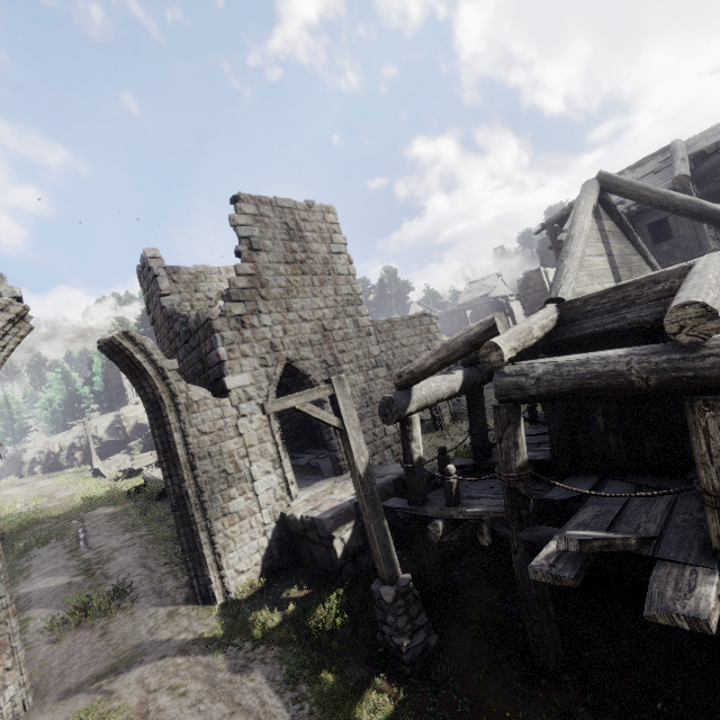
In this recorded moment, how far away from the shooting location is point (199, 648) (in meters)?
7.07

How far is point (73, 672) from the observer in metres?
7.19

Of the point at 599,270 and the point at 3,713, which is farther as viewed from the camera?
the point at 599,270

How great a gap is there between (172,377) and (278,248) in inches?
217

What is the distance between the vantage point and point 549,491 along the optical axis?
640cm

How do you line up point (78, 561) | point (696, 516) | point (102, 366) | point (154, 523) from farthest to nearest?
point (102, 366) → point (154, 523) → point (78, 561) → point (696, 516)

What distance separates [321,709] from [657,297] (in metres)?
7.94

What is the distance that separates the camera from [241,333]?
1050 cm

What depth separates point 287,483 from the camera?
1025 centimetres

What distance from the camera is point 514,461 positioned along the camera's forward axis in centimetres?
518

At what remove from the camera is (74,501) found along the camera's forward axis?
21.3 meters

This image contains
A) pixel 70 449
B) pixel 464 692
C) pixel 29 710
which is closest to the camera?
pixel 464 692

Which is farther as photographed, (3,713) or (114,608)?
(114,608)

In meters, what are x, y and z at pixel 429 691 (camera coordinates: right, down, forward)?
(1.03, 4.91, 5.34)

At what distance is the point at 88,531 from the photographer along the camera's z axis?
50.8 ft

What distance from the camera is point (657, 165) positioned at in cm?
1736

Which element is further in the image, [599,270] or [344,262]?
[344,262]

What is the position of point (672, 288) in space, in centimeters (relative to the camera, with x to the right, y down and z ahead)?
(459, -105, 529)

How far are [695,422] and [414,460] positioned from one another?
4388mm

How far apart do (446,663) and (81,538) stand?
1601 centimetres

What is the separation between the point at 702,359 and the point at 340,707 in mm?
6466

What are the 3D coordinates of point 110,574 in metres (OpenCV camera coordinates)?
(-7.60, 6.54, 10.98)

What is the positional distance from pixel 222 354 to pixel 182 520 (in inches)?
166
